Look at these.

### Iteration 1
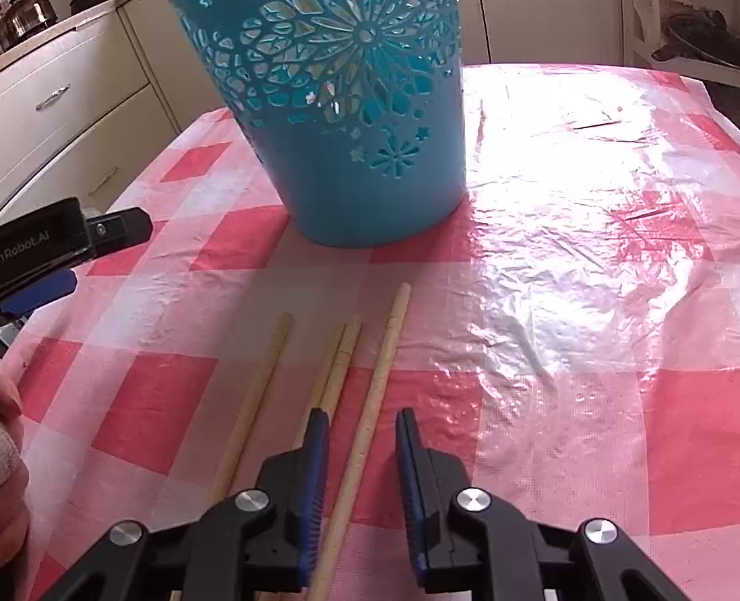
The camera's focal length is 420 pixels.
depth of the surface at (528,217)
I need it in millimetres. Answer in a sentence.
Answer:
The distance from the camera to the surface at (528,217) is 186 mm.
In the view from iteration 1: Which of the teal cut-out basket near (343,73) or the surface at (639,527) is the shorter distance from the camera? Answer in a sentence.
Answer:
Measured from the camera, the closer of the teal cut-out basket near (343,73) and the surface at (639,527) is the surface at (639,527).

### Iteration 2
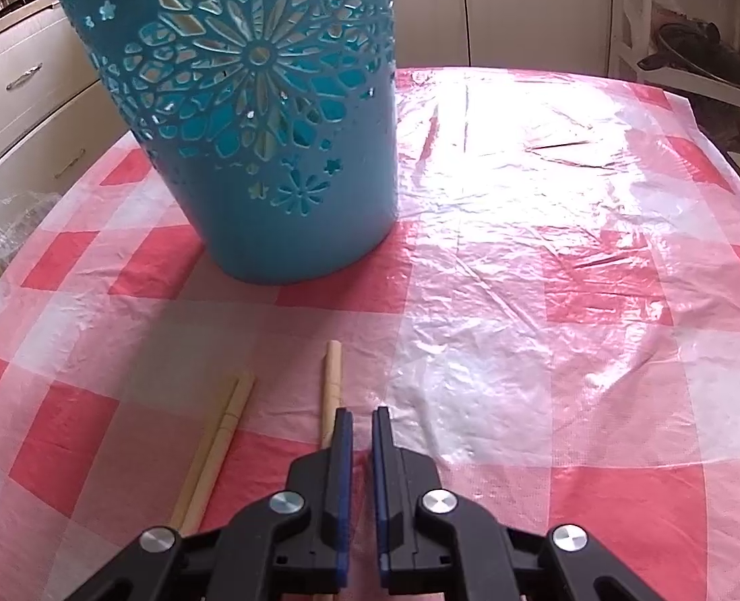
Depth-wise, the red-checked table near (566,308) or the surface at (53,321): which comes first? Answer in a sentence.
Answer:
In the comparison between the red-checked table near (566,308) and the surface at (53,321), the closer to the camera is the red-checked table near (566,308).
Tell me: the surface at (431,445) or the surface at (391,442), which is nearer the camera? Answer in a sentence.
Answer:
Of the surface at (431,445) and the surface at (391,442), the lower depth value goes to the surface at (391,442).
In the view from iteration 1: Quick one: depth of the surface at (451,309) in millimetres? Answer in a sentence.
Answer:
The distance from the camera to the surface at (451,309) is 160 mm.
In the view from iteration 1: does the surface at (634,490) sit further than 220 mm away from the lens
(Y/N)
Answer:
N
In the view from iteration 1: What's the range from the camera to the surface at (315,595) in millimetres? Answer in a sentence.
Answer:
The range from the camera to the surface at (315,595) is 95 mm.
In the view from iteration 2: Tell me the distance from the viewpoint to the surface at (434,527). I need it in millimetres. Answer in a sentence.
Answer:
Seen from the camera, the surface at (434,527) lies at a depth of 71 mm.
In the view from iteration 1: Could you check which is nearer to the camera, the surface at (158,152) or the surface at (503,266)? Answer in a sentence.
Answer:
Of the surface at (158,152) and the surface at (503,266), nearest the camera position is the surface at (503,266).
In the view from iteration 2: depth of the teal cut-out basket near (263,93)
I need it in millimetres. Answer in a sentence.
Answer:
The camera is separated from the teal cut-out basket near (263,93) by 111 mm.
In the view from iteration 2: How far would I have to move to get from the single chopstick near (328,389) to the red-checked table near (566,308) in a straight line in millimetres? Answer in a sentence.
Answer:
The estimated distance from the red-checked table near (566,308) to the single chopstick near (328,389) is 94 mm.
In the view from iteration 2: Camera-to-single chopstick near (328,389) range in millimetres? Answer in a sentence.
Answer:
The picture puts the single chopstick near (328,389) at a depth of 138 mm.
